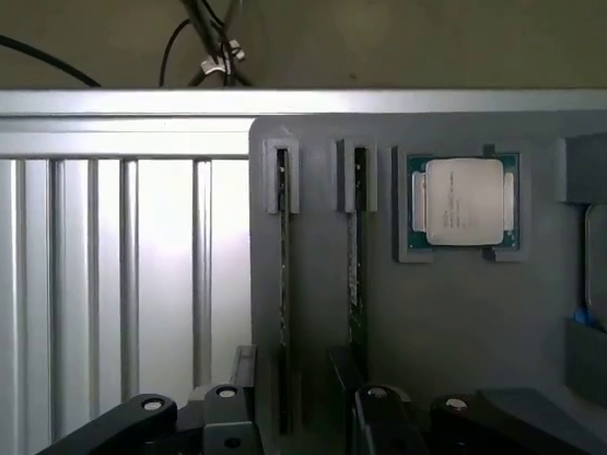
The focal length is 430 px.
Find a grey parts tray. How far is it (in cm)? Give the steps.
Pixel: (467, 321)
Edge pixels: (253, 284), (582, 280)
Size in pixels = sqrt((582 - 253)^2 + (284 - 280)^2) = 329 px
True size: about 16.9 cm
Distance from the camera = focal length * true size / size in pixels = 430 * 16.9 / 329 = 22.1 cm
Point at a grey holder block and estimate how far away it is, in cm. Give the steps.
Pixel: (585, 377)
Edge pixels: (586, 326), (586, 399)
Size in pixels = 399 - 326 = 73 px
True size: about 3.5 cm
Distance from the camera = focal length * true size / size in pixels = 430 * 3.5 / 73 = 20.6 cm
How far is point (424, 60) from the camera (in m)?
1.087
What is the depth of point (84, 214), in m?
0.236
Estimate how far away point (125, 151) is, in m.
0.233
